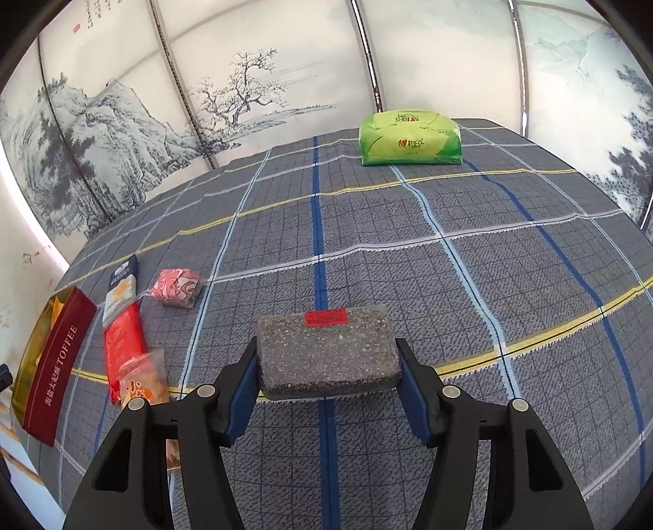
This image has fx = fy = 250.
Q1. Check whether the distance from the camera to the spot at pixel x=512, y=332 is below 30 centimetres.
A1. yep

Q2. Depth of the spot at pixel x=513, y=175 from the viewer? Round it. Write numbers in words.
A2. twenty-four centimetres

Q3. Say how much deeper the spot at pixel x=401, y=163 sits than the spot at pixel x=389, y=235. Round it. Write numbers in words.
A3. nine centimetres

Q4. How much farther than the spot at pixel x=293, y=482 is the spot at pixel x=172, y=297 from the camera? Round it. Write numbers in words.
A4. nine centimetres

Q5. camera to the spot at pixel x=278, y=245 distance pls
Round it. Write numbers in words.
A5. twenty-three centimetres

